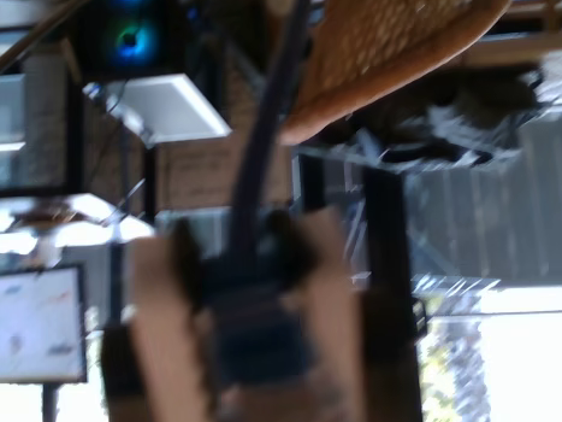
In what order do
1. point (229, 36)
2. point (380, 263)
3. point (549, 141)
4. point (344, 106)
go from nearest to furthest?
point (344, 106), point (229, 36), point (380, 263), point (549, 141)

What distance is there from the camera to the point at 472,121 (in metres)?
1.899

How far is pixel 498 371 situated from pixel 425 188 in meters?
0.804

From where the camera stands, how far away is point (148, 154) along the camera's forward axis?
2277 millimetres

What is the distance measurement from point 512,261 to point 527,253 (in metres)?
0.066

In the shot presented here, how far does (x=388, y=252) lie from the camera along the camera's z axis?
7.907ft

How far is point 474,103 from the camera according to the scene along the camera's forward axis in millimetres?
1891

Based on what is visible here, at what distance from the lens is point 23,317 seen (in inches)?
80.61

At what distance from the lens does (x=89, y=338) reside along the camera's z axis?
1.965 meters

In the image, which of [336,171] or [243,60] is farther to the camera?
[336,171]

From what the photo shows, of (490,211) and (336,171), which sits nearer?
(336,171)

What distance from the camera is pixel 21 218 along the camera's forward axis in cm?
188.5

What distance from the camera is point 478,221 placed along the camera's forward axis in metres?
2.988

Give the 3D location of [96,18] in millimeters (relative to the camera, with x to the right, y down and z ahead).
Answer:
(-416, -434, 1671)

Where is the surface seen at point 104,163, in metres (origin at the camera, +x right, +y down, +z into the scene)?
(-0.492, -0.132, 2.051)

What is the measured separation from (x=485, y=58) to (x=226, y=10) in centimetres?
68.9

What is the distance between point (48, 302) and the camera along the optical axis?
79.38 inches

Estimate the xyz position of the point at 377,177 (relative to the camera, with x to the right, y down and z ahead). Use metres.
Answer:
(0.322, -0.111, 2.442)

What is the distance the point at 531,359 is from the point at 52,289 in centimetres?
191.7

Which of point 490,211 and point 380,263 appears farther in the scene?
point 490,211

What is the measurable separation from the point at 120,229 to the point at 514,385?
1.781 metres

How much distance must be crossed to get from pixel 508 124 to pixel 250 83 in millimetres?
724

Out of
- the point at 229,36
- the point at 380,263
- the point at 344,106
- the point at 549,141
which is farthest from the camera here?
the point at 549,141
